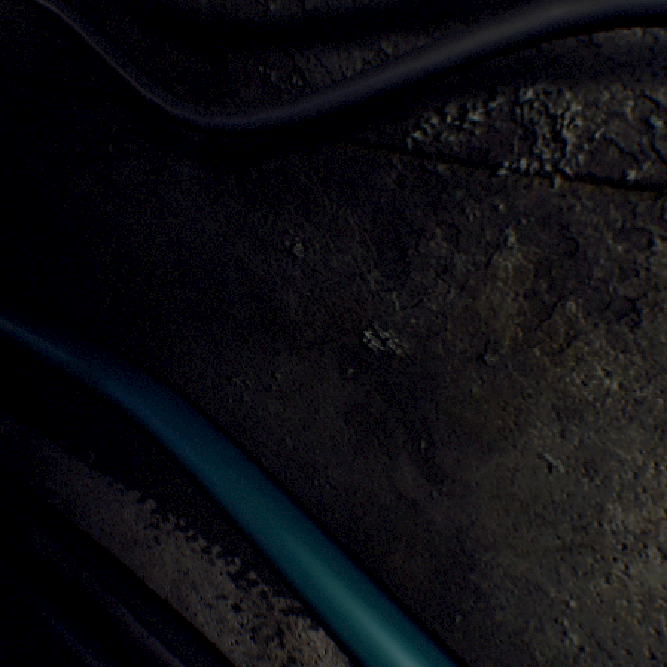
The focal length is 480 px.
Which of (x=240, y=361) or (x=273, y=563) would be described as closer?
(x=273, y=563)

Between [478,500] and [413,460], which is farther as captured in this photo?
[413,460]

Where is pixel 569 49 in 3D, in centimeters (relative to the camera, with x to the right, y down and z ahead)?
(32, -38, 68)

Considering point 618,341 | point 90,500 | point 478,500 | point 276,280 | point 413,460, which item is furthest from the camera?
point 90,500

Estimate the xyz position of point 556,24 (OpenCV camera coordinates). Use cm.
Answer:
(26, -36, 58)

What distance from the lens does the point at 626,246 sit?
68 cm

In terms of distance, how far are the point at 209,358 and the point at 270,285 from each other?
23 cm

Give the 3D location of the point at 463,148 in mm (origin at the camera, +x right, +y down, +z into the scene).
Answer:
(203, -294, 779)

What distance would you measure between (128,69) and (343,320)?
641mm

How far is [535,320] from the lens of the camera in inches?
29.6

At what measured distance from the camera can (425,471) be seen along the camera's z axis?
2.82ft

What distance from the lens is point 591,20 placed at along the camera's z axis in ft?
1.87

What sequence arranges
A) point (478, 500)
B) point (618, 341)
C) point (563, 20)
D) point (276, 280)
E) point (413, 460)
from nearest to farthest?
point (563, 20) → point (618, 341) → point (478, 500) → point (413, 460) → point (276, 280)

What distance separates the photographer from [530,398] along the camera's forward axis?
0.76m

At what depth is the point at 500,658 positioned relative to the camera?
2.56ft

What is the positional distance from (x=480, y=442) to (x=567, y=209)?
0.38 meters

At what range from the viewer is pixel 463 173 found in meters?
0.79

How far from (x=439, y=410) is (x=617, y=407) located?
0.84 feet

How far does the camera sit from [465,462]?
818 millimetres

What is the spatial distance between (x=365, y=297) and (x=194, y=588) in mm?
792

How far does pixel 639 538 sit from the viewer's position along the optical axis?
0.69m

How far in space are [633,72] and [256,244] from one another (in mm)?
649

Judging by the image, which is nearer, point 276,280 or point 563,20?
point 563,20
